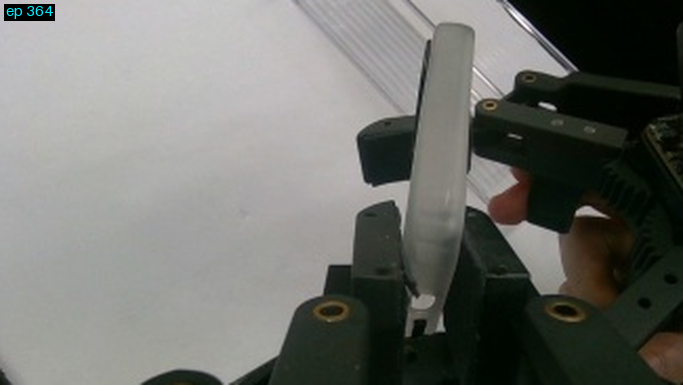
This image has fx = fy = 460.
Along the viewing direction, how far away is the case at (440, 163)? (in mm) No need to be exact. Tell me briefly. 81 millimetres, roughly.
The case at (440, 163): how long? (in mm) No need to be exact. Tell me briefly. That's around 61 millimetres.
